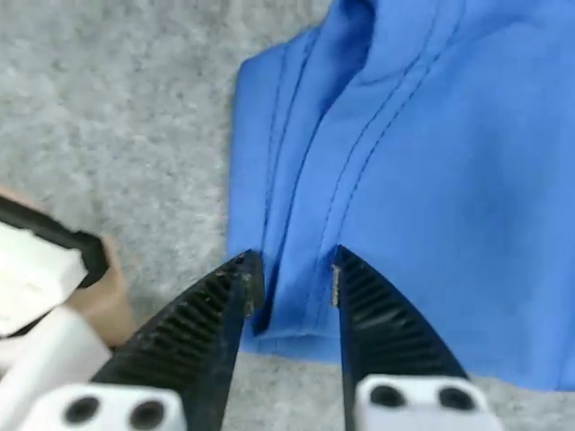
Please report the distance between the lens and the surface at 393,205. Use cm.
12.1 centimeters.
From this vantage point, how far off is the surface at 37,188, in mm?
123 millimeters.
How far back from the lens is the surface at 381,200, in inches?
4.7 inches.
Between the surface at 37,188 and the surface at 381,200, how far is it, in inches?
4.1 inches.
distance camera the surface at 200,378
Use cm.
8.3 centimeters.
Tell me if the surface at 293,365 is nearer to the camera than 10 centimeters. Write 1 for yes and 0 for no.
0
